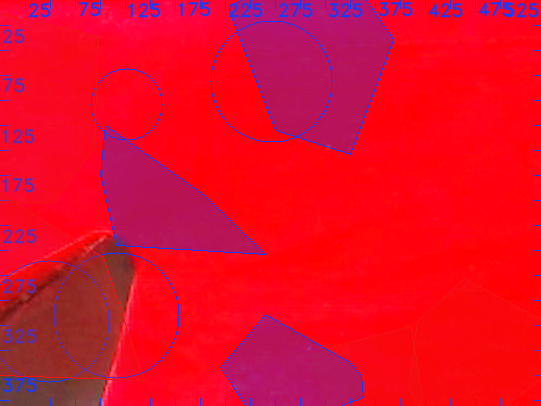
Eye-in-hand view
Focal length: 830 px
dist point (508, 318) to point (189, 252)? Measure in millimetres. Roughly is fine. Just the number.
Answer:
62
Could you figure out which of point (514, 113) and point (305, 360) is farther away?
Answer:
point (305, 360)
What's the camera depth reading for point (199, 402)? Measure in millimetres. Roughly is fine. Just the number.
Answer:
178
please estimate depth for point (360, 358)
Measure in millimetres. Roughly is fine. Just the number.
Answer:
166
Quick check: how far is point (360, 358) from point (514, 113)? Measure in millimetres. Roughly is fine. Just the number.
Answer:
60
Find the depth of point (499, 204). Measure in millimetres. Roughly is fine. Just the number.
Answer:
144
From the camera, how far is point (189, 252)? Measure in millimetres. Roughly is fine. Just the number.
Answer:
160
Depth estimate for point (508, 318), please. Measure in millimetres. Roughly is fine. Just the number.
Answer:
155
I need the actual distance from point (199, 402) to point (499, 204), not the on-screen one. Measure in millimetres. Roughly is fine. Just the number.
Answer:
77
